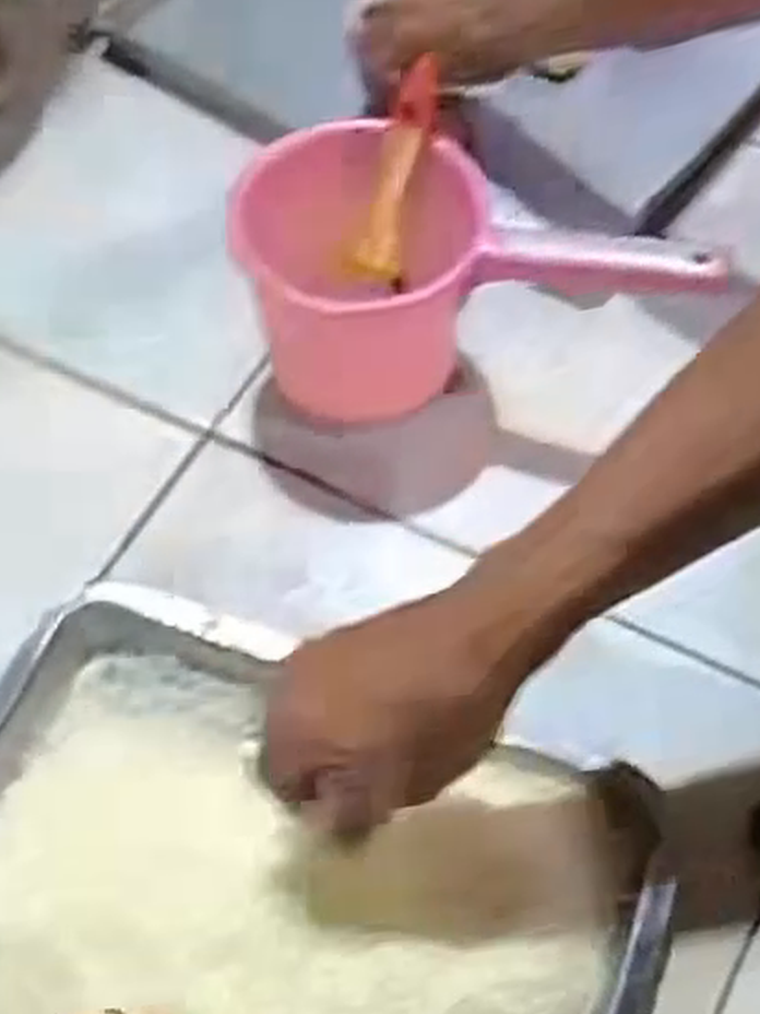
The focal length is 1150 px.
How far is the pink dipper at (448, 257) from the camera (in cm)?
66.5
